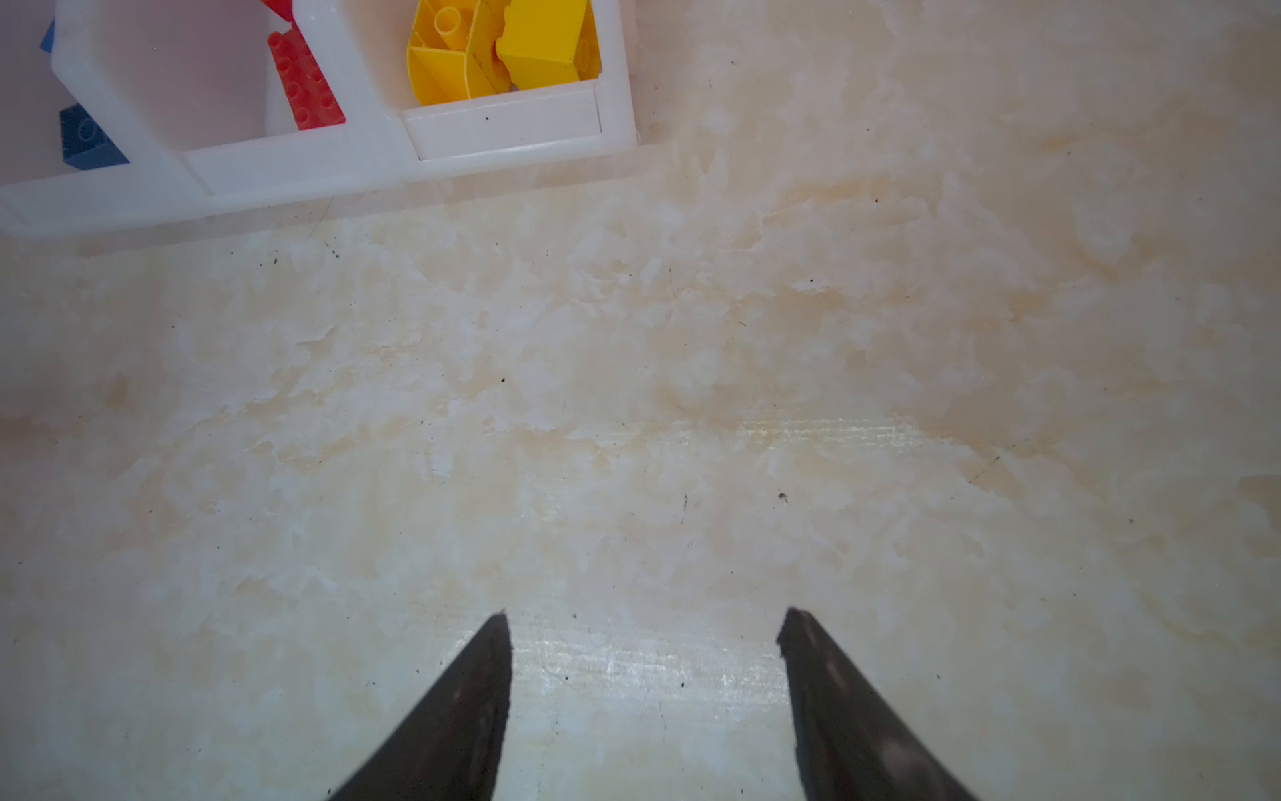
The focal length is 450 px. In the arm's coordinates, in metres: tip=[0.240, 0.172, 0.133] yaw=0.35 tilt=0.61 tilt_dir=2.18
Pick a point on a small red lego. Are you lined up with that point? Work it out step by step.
Small red lego: pixel (313, 104)
Going straight down, the gripper lands at: (685, 527)
Offset right in the image ≈ -0.196 m
Offset up in the image ≈ 0.210 m
Image right, in the arm's axes = (cos(yaw), sin(yaw)) = (cos(0.35), sin(0.35)) = (0.939, 0.343)
Image up, in the arm's axes = (-sin(yaw), cos(yaw)) = (-0.343, 0.939)
Move = offset right * image right + offset up * image up = -0.196 * (0.939, 0.343) + 0.210 * (-0.343, 0.939) = (-0.256, 0.130) m
New position = tip + move = (0.240, 0.172) + (-0.256, 0.130) = (-0.016, 0.302) m
Length of the move = sqrt((-0.256)^2 + 0.130^2) = 0.287 m
Lined up (within 0.02 m)? 0.287 >= 0.02, so no
